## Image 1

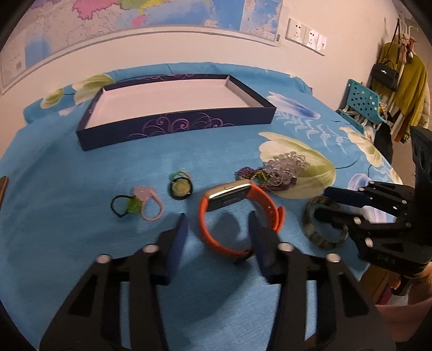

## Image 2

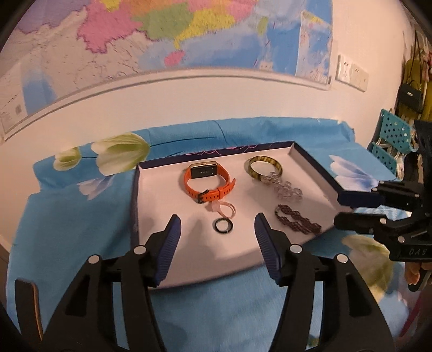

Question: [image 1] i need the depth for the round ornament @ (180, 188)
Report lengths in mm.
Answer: 144 mm.

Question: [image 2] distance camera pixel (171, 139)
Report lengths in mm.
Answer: 306 mm.

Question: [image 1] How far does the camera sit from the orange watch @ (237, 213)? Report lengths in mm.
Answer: 142 mm.

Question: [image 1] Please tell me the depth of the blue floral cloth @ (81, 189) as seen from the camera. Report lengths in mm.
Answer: 129 mm.

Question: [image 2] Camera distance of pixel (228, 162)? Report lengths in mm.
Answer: 282 mm.

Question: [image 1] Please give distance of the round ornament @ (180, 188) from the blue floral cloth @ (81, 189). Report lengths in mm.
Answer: 110 mm.

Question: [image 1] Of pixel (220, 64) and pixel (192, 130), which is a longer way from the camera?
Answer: Pixel (220, 64).

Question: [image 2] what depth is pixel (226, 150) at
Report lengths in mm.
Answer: 275 mm.

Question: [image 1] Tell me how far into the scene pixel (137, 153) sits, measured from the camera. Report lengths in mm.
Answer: 176 mm.

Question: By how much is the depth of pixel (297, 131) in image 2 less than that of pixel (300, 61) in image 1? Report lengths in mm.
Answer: 85 mm.

